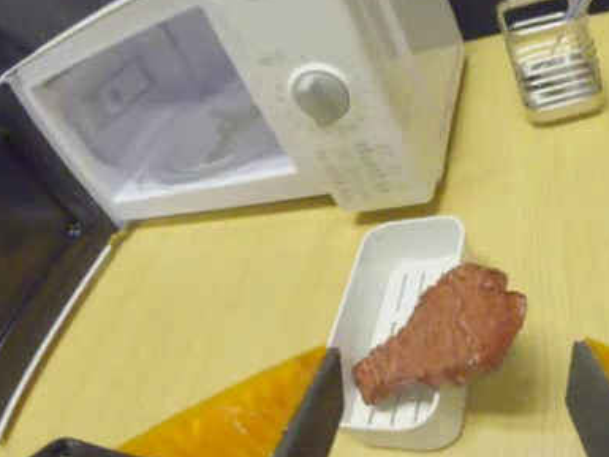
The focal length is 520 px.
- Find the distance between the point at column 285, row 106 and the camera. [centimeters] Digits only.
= 35
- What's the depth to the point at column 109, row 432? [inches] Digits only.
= 15
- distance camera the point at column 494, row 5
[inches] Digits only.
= 25
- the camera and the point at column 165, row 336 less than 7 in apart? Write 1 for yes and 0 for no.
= 0
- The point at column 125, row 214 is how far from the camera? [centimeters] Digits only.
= 59
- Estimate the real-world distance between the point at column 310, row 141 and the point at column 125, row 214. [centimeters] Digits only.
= 32
